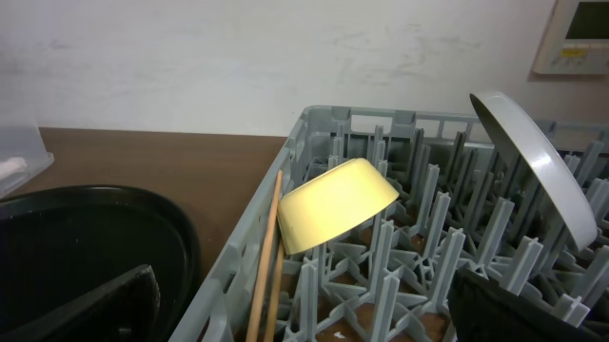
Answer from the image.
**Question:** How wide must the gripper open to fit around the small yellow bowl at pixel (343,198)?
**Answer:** 5.0 cm wide.

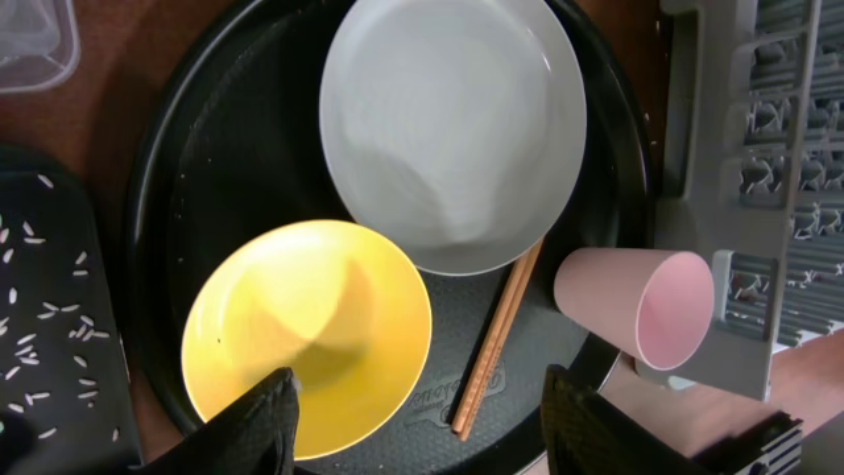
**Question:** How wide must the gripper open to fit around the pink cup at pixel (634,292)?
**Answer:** 6.7 cm wide.

